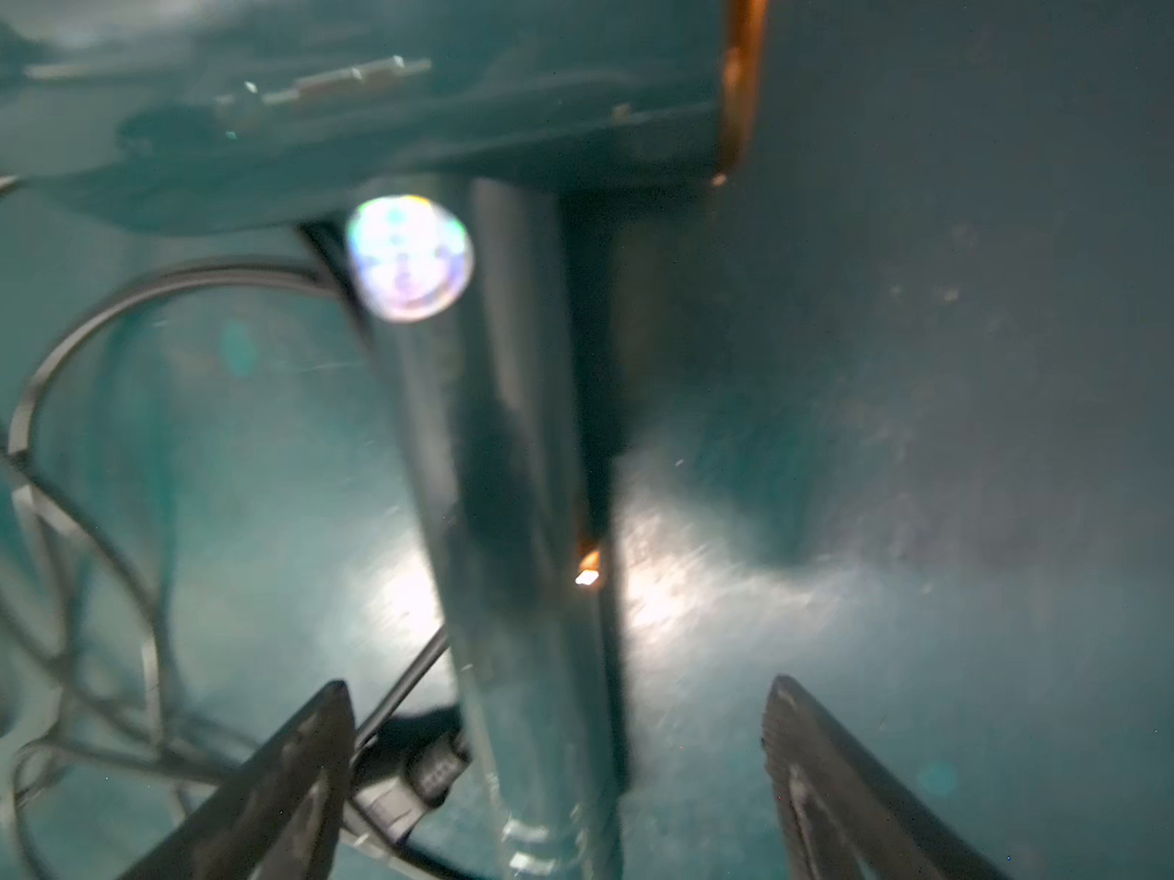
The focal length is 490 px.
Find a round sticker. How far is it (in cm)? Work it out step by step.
Location: (411, 246)
Endpoints: (354, 270), (470, 241)
Size in pixels = √((470 − 354)² + (270 − 241)²) = 120 px
Actual size ≈ 2.0 cm
Depth = focal length × actual size / size in pixels = 490 × 2.0 / 120 = 8.2 cm
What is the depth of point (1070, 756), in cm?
11.6
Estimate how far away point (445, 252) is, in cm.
7.6
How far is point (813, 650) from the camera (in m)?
0.12
